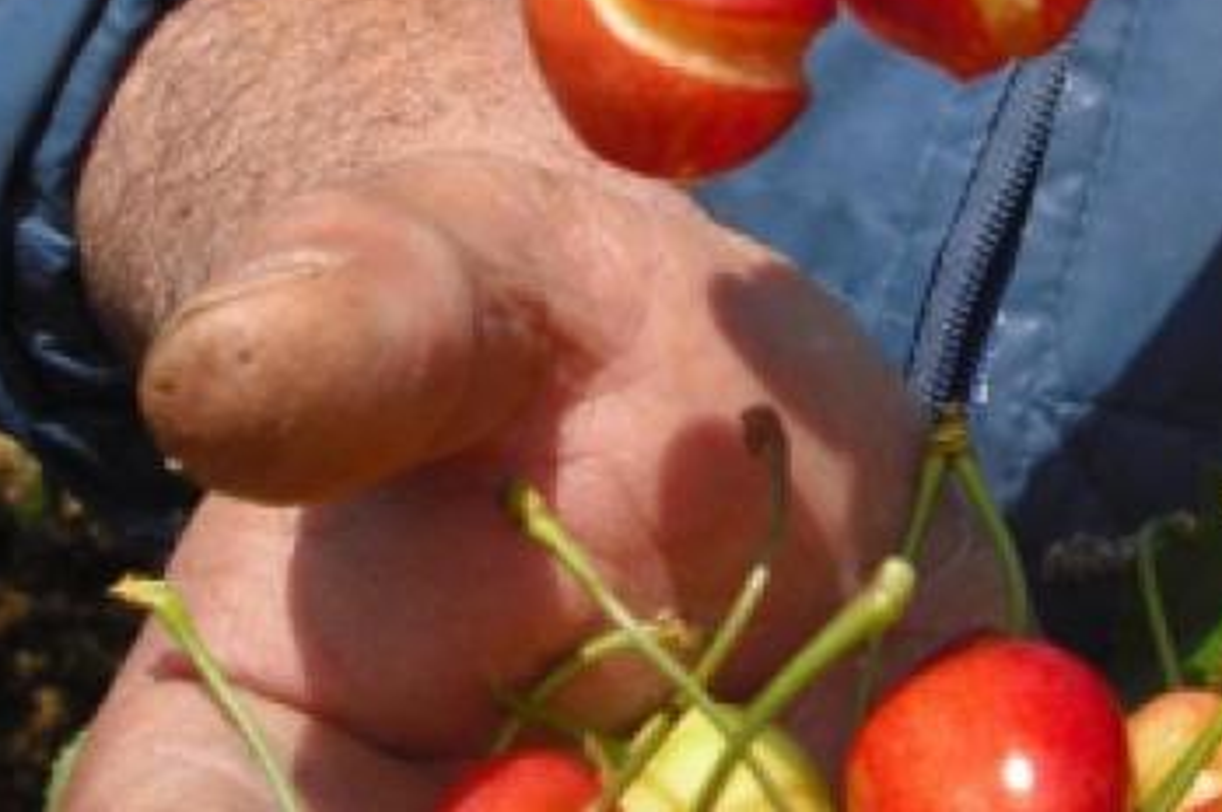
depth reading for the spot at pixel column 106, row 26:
447 mm.
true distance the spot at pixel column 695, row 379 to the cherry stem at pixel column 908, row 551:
25 mm.
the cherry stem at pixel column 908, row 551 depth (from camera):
378 mm.
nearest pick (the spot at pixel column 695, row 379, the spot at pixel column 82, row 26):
The spot at pixel column 695, row 379.
